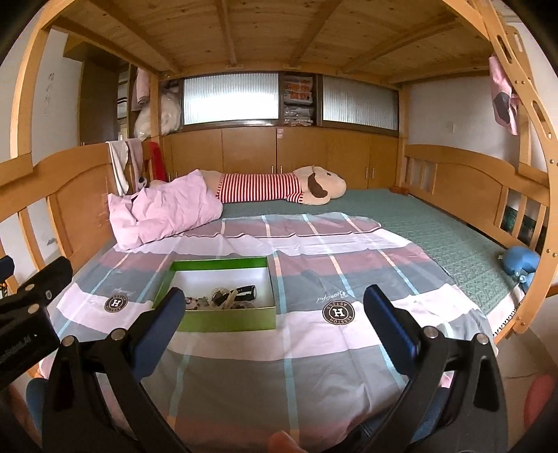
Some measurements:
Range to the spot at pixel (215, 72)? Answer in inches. 45.0 inches
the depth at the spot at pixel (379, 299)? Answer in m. 0.093 metres
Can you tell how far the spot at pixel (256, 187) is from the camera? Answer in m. 1.293 metres
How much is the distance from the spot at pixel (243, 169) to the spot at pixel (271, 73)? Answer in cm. 76.5 centimetres
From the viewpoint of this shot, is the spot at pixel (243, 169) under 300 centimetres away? yes
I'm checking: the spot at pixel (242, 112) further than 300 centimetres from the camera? no
